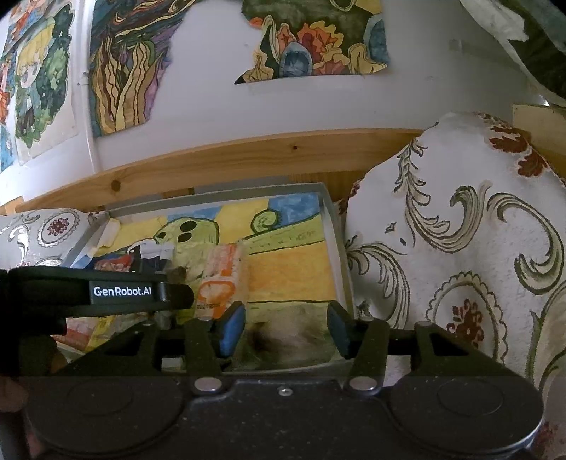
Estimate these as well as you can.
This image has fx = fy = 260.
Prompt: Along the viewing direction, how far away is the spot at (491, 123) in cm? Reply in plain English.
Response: 18.3 cm, roughly.

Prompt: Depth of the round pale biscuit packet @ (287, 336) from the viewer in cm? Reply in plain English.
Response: Close to 16.0 cm.

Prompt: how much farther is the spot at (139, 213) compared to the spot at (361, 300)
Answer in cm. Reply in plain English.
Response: Depth difference is 16.7 cm.

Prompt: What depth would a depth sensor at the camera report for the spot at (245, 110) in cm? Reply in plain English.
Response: About 36.3 cm.

